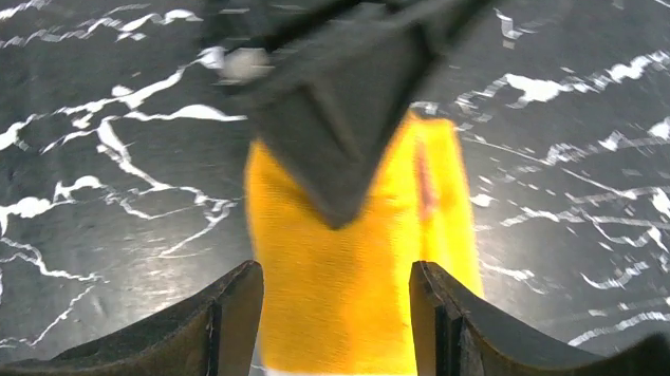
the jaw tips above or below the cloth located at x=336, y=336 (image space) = above
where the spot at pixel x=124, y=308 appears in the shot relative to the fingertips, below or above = below
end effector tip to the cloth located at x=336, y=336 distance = 1.9 inches
